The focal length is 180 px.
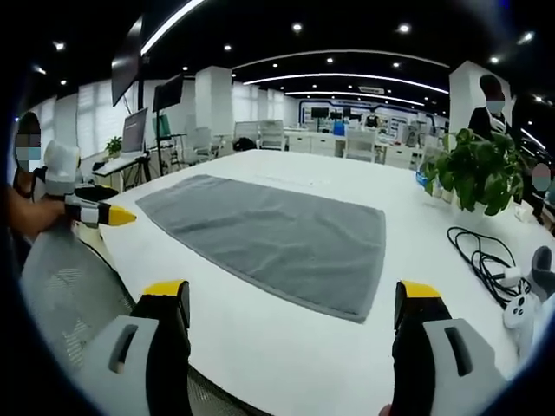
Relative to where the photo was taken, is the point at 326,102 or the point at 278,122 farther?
the point at 326,102

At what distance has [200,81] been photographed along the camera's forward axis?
3714 millimetres

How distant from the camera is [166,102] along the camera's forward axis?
147.0 centimetres

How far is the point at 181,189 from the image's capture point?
0.606m

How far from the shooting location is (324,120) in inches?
231.22

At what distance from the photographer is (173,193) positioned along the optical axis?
22.37 inches

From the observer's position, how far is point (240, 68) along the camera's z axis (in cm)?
437.1

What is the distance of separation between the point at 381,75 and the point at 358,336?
580.5 cm

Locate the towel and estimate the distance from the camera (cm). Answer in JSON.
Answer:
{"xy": [277, 238], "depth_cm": 35.6}

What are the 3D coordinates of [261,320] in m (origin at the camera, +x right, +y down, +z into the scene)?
(-0.031, 0.146, 0.194)

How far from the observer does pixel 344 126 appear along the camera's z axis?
3.342 metres

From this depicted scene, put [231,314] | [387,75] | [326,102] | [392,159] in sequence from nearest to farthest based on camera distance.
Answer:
[231,314]
[392,159]
[387,75]
[326,102]

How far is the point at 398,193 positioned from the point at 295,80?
22.032 feet

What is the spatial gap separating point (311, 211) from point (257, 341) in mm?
342

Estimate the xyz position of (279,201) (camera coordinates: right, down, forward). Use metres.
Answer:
(-0.019, -0.005, 0.512)

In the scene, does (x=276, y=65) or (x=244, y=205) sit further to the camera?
(x=276, y=65)

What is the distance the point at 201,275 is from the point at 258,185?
0.411 meters

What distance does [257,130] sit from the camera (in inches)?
121.16

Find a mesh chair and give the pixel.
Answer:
(69,294)
